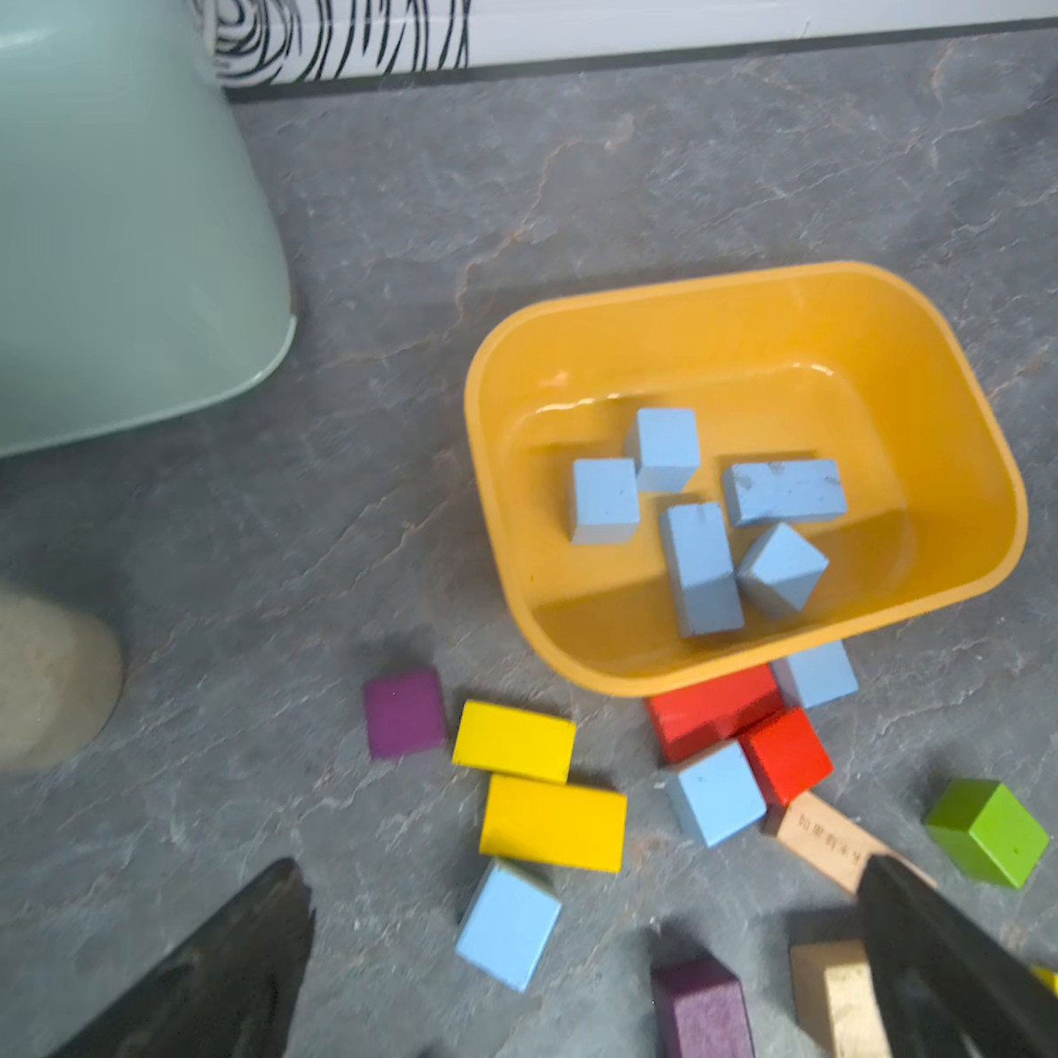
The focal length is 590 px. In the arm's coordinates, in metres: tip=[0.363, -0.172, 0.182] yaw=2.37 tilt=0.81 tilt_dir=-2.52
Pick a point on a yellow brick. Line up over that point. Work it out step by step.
Yellow brick: at (548, 824)
Where the gripper would land: (510, 795)
Error right in the picture ≈ 0.016 m
Error up in the picture ≈ -0.011 m
Picture right, in the arm's axes = (cos(yaw), sin(yaw)) = (cos(2.37), sin(2.37)) = (-0.717, 0.697)
Picture up, in the arm's axes = (-sin(yaw), cos(yaw)) = (-0.697, -0.717)
Move = error right · picture right + error up · picture up = 0.016 · (-0.717, 0.697) + (-0.011) · (-0.697, -0.717) = (-0.004, 0.019) m
New position = tip + move = (0.363, -0.172) + (-0.004, 0.019) = (0.359, -0.153) m
Length of the move = √((-0.004)² + 0.019²) = 0.019 m
Lined up before moving (within 0.02 m)? 0.019 < 0.02, so yes
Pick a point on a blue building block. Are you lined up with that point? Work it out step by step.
Blue building block: at (502, 938)
Where the gripper would land: (510, 795)
Error right in the picture ≈ -0.002 m
Error up in the picture ≈ -0.045 m
Picture right, in the arm's axes = (cos(yaw), sin(yaw)) = (cos(2.37), sin(2.37)) = (-0.717, 0.697)
Picture up, in the arm's axes = (-sin(yaw), cos(yaw)) = (-0.697, -0.717)
Move = error right · picture right + error up · picture up = -0.002 · (-0.717, 0.697) + (-0.045) · (-0.697, -0.717) = (0.033, 0.031) m
New position = tip + move = (0.363, -0.172) + (0.033, 0.031) = (0.396, -0.141) m
Length of the move = √(0.033² + 0.031²) = 0.045 m
Lined up (within 0.02 m)? 0.045 ≥ 0.02, so no
